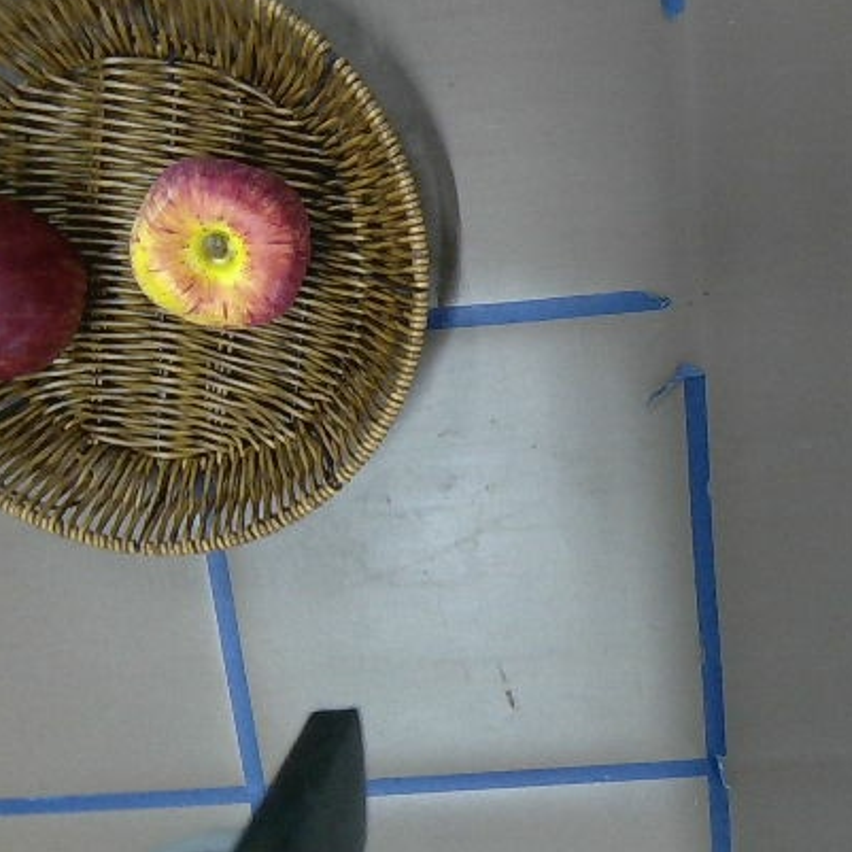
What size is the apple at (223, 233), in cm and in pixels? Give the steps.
Physical size ≈ 6.6 cm
Opposite edges: (199, 324), (242, 164)
Size in pixels = √((242 − 199)² + (324 − 164)²) = 166 px
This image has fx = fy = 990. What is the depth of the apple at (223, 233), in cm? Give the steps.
Distance from the camera = focal length × physical size ÷ size in pixels = 990 × 6.6 ÷ 166 = 39.4 cm
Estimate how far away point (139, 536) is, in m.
0.457
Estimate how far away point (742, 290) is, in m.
0.453
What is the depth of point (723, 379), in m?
0.464
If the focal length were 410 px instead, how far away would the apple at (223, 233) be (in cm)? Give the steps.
Distance from the camera = focal length × physical size ÷ size in pixels = 410 × 6.6 ÷ 166 = 16.3 cm
